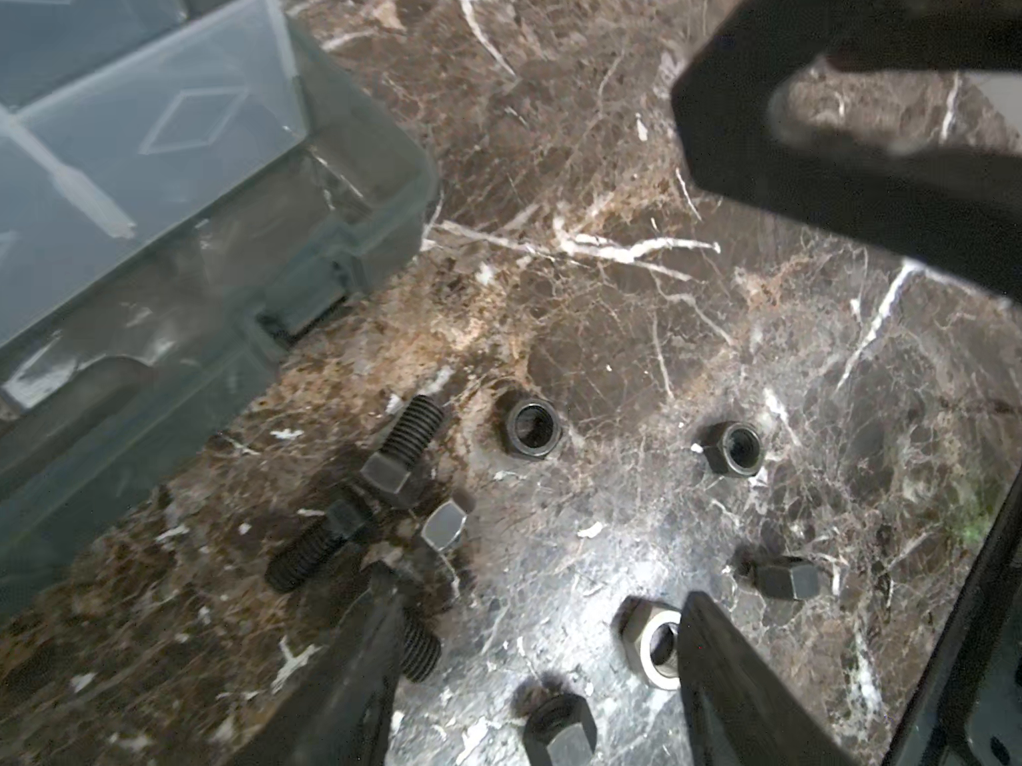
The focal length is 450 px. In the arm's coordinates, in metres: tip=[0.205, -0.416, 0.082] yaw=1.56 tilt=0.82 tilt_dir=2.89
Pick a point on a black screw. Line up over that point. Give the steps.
Black screw: at (418, 648)
Where the gripper would land: (488, 579)
Offset right in the image ~ -0.023 m
Offset up in the image ~ -0.016 m
Image right, in the arm's axes = (cos(yaw), sin(yaw)) = (cos(1.56), sin(1.56)) = (0.011, 1.000)
Image up, in the arm's axes = (-sin(yaw), cos(yaw)) = (-1.000, 0.011)
Move = offset right * image right + offset up * image up = -0.023 * (0.011, 1.000) + (-0.016) * (-1.000, 0.011) = (0.016, -0.023) m
New position = tip + move = (0.205, -0.416) + (0.016, -0.023) = (0.221, -0.439) m
Length of the move = sqrt(0.016**2 + (-0.023)**2) = 0.028 m
Lined up before the move (within 0.02 m)? 0.028 >= 0.02, so no
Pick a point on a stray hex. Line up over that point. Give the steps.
Stray hex: at (787, 580)
Where the gripper would land: (488, 579)
Offset right in the image ~ 0.108 m
Offset up in the image ~ -0.001 m
Image right, in the arm's axes = (cos(yaw), sin(yaw)) = (cos(1.56), sin(1.56)) = (0.011, 1.000)
Image up, in the arm's axes = (-sin(yaw), cos(yaw)) = (-1.000, 0.011)
Move = offset right * image right + offset up * image up = 0.108 * (0.011, 1.000) + (-0.001) * (-1.000, 0.011) = (0.002, 0.108) m
New position = tip + move = (0.205, -0.416) + (0.002, 0.108) = (0.207, -0.308) m
Length of the move = sqrt(0.002**2 + 0.108**2) = 0.108 m
Lined up before the move (within 0.02 m)? 0.108 >= 0.02, so no
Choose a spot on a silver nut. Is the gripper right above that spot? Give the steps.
Silver nut: at (655, 648)
Where the gripper would land: (488, 579)
Offset right in the image ~ 0.061 m
Offset up in the image ~ -0.022 m
Image right, in the arm's axes = (cos(yaw), sin(yaw)) = (cos(1.56), sin(1.56)) = (0.011, 1.000)
Image up, in the arm's axes = (-sin(yaw), cos(yaw)) = (-1.000, 0.011)
Move = offset right * image right + offset up * image up = 0.061 * (0.011, 1.000) + (-0.022) * (-1.000, 0.011) = (0.023, 0.061) m
New position = tip + move = (0.205, -0.416) + (0.023, 0.061) = (0.228, -0.355) m
Length of the move = sqrt(0.023**2 + 0.061**2) = 0.065 m
Lined up (within 0.02 m)? 0.065 >= 0.02, so no
